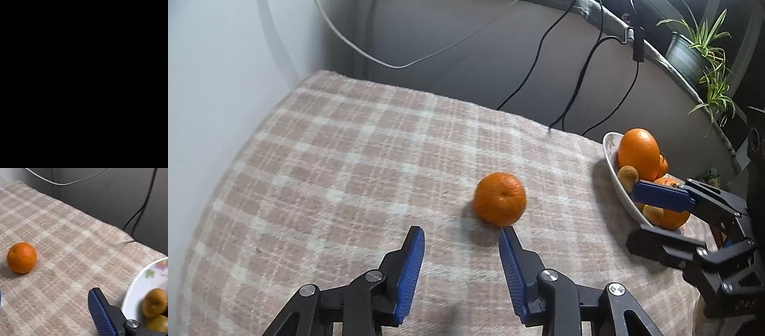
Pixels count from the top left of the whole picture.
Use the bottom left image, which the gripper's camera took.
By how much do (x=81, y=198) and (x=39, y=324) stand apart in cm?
37.9

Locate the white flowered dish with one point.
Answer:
[151,276]

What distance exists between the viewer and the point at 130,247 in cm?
24.9

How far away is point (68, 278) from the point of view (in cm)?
20.7

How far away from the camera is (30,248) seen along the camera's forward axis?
20.0 cm

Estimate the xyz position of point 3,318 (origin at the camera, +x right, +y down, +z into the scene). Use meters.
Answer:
(-0.086, 0.076, 0.162)

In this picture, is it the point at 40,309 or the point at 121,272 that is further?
the point at 121,272

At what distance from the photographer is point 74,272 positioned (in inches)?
8.35

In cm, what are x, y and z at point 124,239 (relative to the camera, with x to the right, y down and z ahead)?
(6.5, -2.0, 26.2)

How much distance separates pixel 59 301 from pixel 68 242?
0.300 feet

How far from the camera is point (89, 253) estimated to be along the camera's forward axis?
23.4 cm

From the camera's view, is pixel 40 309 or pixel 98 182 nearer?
pixel 40 309

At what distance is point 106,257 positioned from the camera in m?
0.232

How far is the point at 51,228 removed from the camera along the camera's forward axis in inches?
10.38

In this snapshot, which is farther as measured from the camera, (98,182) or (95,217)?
(95,217)

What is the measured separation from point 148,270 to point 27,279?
0.145 m

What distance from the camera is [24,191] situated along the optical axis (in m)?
0.336

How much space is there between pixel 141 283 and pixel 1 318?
15.8 cm
